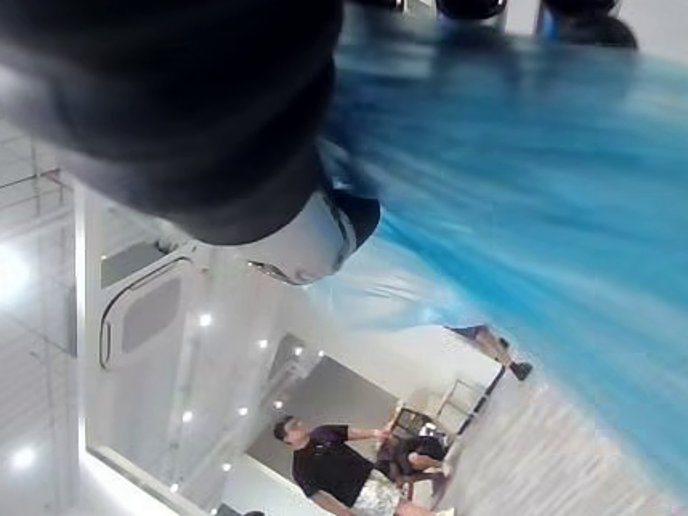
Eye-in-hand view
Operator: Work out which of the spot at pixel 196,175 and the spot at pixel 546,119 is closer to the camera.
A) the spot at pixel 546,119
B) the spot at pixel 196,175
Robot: B)
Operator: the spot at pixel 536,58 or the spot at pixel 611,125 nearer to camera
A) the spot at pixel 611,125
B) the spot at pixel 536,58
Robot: A)
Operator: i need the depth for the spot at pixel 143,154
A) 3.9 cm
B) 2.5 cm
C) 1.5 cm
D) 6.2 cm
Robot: D)
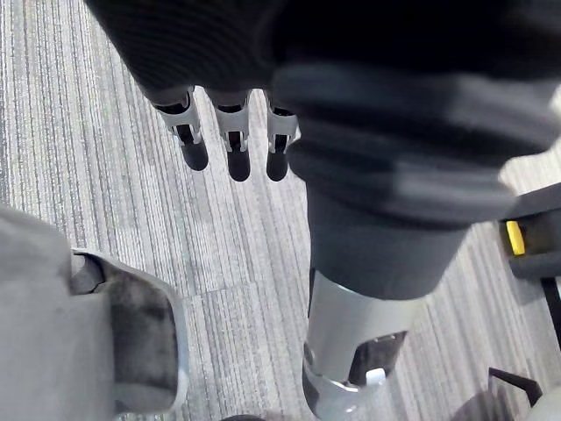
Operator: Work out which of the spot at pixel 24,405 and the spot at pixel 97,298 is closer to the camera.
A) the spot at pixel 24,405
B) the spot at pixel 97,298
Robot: A)
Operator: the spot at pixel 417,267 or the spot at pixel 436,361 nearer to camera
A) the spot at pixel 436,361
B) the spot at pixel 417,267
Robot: B)
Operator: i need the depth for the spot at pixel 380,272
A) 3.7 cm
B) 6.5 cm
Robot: B)
